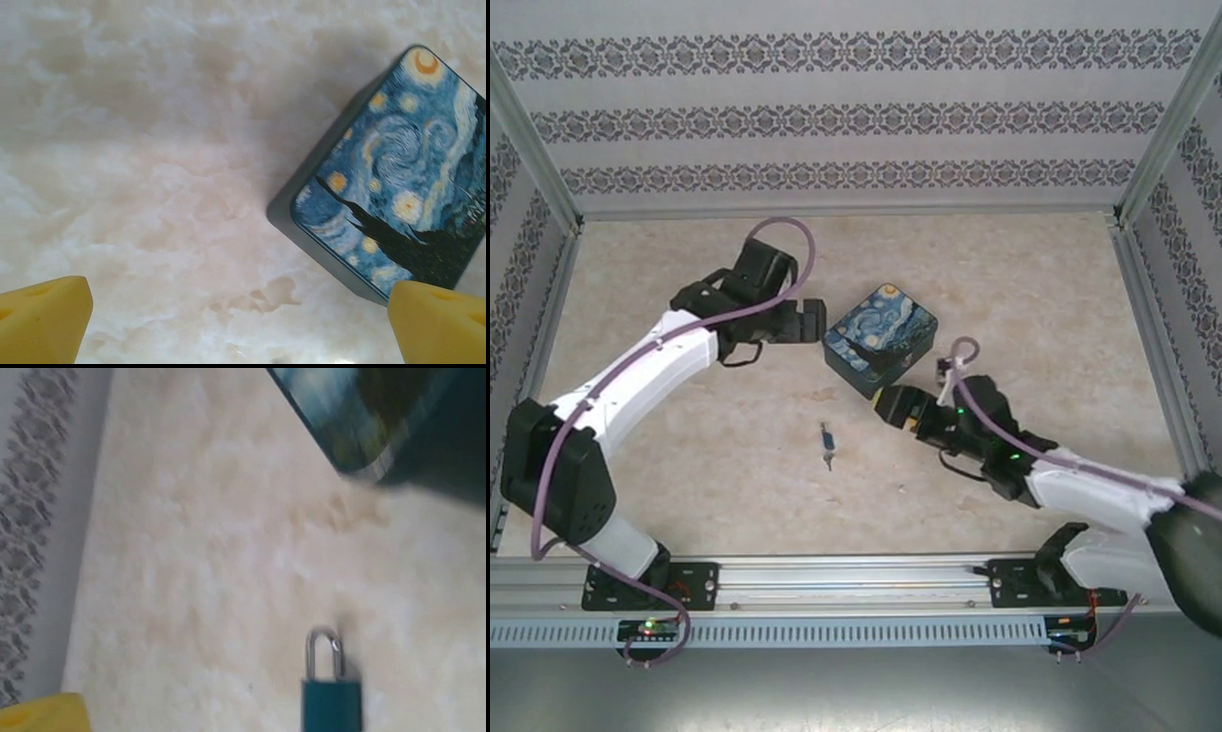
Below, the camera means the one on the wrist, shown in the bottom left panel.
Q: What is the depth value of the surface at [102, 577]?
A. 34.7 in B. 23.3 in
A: B. 23.3 in
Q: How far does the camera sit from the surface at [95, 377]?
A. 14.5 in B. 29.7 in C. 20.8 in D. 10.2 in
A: B. 29.7 in
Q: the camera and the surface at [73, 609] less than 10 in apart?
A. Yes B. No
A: B. No
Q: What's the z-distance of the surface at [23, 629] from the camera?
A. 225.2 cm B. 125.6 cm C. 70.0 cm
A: C. 70.0 cm
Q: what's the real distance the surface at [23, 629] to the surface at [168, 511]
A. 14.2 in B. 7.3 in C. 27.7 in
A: A. 14.2 in
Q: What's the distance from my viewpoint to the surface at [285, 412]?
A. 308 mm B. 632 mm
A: A. 308 mm
